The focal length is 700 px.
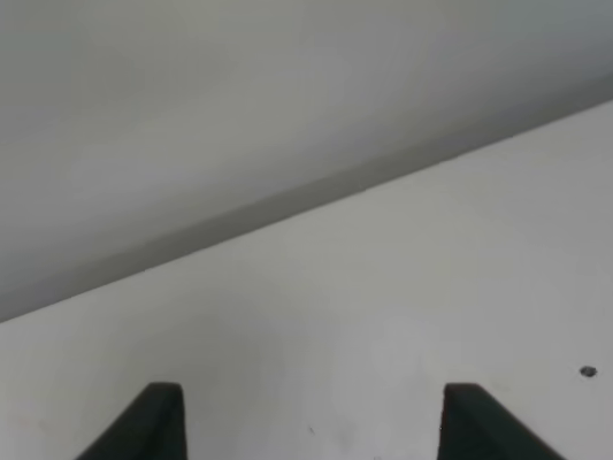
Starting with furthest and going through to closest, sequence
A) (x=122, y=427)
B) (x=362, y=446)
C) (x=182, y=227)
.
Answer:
1. (x=182, y=227)
2. (x=362, y=446)
3. (x=122, y=427)

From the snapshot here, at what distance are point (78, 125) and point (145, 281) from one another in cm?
11.4

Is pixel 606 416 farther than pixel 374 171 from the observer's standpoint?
No

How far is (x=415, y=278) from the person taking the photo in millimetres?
487

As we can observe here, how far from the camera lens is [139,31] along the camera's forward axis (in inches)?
16.34

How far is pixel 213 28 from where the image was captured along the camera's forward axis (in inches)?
17.12

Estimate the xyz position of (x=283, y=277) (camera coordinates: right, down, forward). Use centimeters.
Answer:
(-1.6, 3.4, 48.9)

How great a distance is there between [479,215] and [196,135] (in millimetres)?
217

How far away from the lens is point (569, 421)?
1.347ft

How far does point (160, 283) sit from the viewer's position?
0.487 metres

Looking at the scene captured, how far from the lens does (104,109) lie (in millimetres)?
452

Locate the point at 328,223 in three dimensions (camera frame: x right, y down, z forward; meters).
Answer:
(0.016, -0.005, 0.519)

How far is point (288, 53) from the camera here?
479 mm

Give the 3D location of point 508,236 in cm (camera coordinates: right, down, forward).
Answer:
(14.6, 0.5, 50.9)

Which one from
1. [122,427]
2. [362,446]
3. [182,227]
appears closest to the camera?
[122,427]

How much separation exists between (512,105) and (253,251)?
28.9 centimetres

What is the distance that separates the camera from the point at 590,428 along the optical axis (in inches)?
16.02

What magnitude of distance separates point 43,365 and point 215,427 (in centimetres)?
12.3

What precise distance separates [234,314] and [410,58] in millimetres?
235

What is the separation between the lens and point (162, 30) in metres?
0.421

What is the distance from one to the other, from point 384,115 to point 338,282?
0.164 metres

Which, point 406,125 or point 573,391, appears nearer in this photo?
point 573,391
